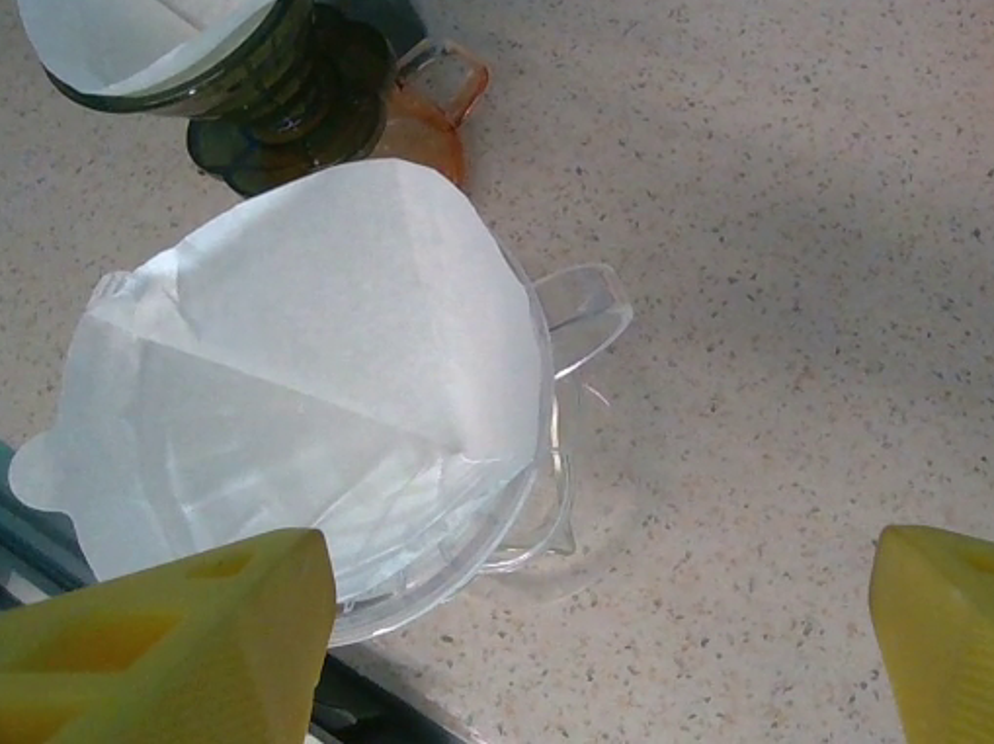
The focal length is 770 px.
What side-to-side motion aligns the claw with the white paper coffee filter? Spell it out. three inches left
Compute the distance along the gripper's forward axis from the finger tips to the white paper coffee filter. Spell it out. four inches
